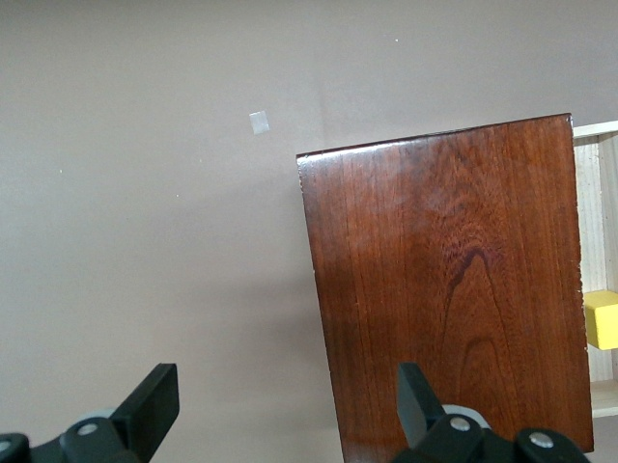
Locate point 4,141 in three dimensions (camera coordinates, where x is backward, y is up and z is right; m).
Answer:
(-0.566, 0.144, -0.469)

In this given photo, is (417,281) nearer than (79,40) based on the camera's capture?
Yes

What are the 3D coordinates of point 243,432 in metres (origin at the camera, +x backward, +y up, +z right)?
(-0.612, -0.324, -0.112)

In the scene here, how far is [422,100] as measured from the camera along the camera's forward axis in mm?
542

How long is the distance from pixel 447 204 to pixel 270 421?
46.3 centimetres

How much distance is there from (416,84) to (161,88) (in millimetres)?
373

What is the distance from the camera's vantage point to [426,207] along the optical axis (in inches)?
13.90

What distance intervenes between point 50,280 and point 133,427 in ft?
1.96

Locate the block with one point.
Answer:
(601,318)

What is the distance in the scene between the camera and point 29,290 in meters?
0.59

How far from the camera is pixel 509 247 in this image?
35.5 centimetres

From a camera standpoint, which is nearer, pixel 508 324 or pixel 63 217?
pixel 508 324

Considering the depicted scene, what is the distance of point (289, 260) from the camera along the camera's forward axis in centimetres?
57.6

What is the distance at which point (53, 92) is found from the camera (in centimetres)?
55.4

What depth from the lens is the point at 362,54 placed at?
0.54 meters

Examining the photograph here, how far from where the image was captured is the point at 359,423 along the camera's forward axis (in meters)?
0.38

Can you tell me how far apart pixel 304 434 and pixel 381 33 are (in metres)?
0.63

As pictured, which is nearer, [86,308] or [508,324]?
[508,324]
